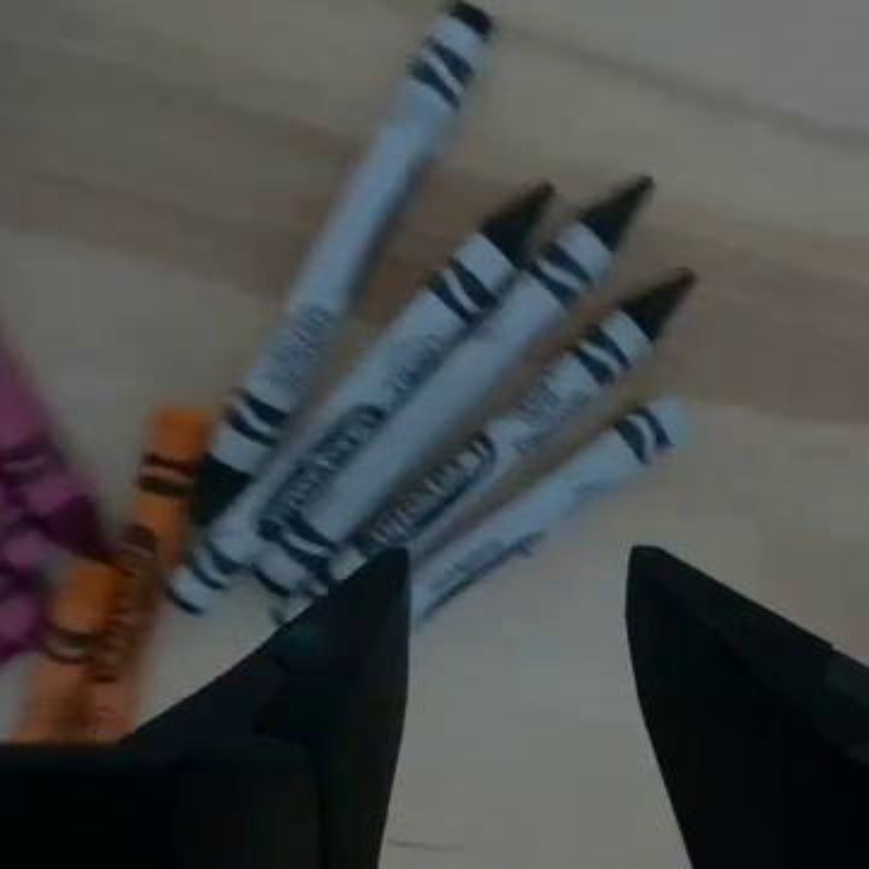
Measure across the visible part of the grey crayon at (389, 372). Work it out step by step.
True size: about 9.2 cm
Endpoints: (178, 603), (550, 197)
Size in pixels = sqrt((550 - 178)^2 + (603 - 197)^2) = 551 px
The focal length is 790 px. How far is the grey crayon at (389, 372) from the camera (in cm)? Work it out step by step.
Distance = focal length * true size / size in pixels = 790 * 9.2 / 551 = 13.2 cm
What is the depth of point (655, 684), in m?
0.09
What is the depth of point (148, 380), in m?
0.13
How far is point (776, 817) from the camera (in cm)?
6.8
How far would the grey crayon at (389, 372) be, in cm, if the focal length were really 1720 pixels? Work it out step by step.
Distance = focal length * true size / size in pixels = 1720 * 9.2 / 551 = 28.7 cm
